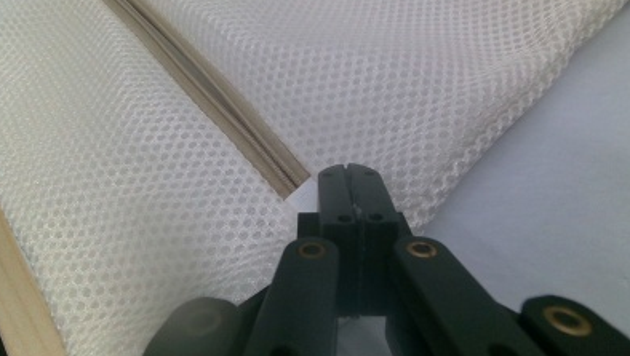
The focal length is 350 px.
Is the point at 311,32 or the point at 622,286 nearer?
the point at 622,286

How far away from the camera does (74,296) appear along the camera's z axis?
3.42 inches

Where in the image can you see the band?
[210,94]

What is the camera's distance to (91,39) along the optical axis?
166 millimetres

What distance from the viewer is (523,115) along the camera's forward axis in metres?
0.114

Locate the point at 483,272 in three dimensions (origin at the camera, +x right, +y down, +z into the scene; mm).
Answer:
(53, 29, 108)

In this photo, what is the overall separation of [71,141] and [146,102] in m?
0.028

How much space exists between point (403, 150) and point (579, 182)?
0.069 m

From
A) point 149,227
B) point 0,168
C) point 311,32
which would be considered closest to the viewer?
point 149,227

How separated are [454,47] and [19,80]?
18.8 cm

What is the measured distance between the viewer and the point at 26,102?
142mm

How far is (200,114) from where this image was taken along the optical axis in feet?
0.406

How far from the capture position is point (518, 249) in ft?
0.360

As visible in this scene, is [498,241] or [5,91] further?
[5,91]

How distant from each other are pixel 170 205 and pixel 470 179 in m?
0.087

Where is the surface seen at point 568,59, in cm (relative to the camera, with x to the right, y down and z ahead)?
(9.5, -4.4, 12.8)

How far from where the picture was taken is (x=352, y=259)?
2.95 inches

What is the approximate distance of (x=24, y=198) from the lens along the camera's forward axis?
0.105 meters
